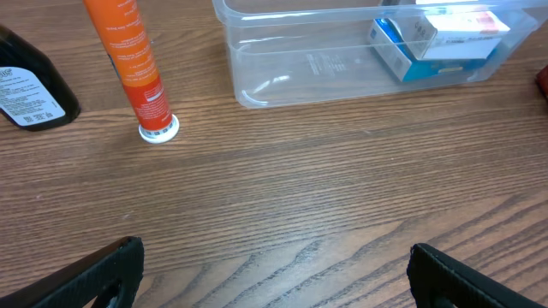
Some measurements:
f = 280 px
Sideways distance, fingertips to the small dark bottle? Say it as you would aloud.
Nineteen centimetres to the left.
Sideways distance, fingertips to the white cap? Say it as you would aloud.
Ten centimetres to the left.
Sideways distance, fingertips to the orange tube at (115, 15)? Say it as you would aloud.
Nine centimetres to the left.
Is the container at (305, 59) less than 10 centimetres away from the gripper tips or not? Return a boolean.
False
